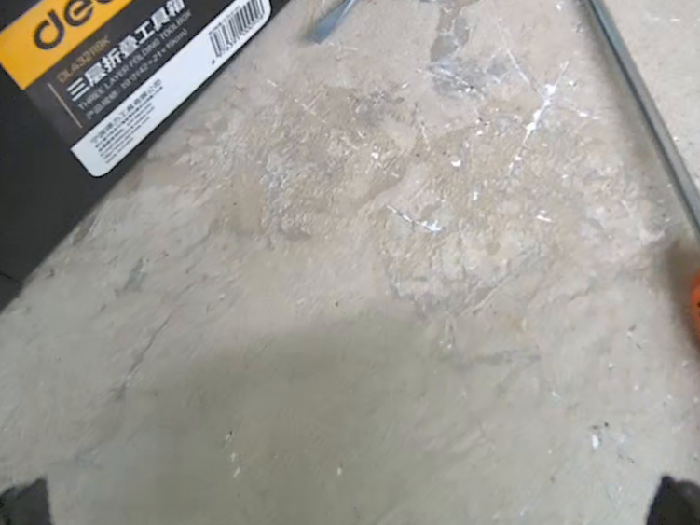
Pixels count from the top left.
The range from the camera to the surface at [626, 174] is 0.200 m.
The surface at [532, 391] is at a depth of 0.185 m.
Seen from the camera, the surface at [274, 42] lies at a depth of 0.235 m.
The distance from the camera to the surface at [66, 173] comes out to 0.194 m.
The surface at [358, 54] and the surface at [53, 488] are 0.165 m apart.
The camera is separated from the surface at [53, 488] by 0.196 m.
The depth of the surface at [358, 54] minus the depth of the surface at [415, 424] comes out to 0.041 m.
